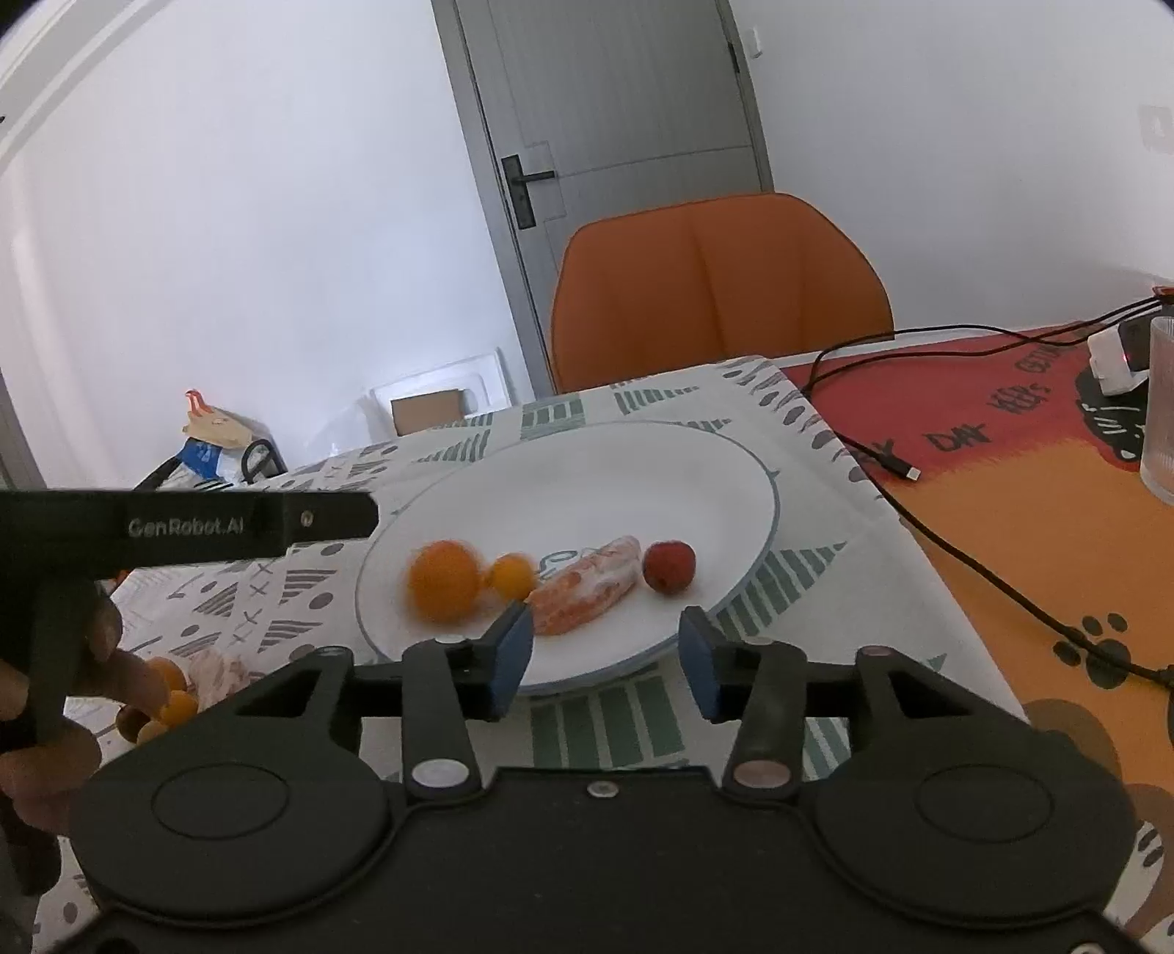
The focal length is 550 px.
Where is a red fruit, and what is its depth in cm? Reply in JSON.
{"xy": [670, 564], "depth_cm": 23.1}
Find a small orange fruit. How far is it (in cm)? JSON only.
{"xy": [446, 571], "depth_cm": 24.5}
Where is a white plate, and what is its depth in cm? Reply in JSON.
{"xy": [552, 498], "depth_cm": 32.7}
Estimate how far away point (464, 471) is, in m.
0.34
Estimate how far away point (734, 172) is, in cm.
146.2
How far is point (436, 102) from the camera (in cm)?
131.2
